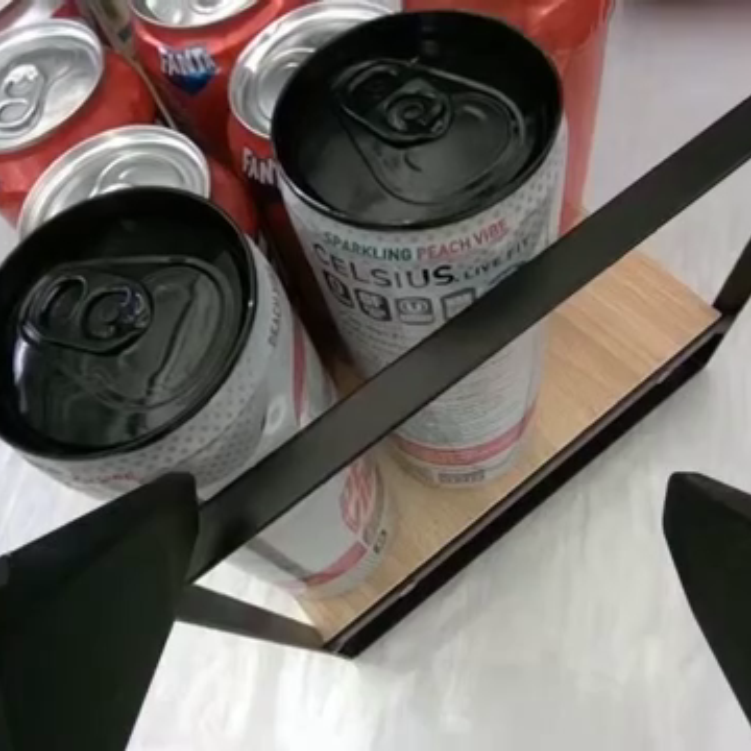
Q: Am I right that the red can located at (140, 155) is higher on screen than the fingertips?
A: Yes
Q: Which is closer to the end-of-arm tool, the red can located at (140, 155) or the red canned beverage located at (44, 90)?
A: The red can
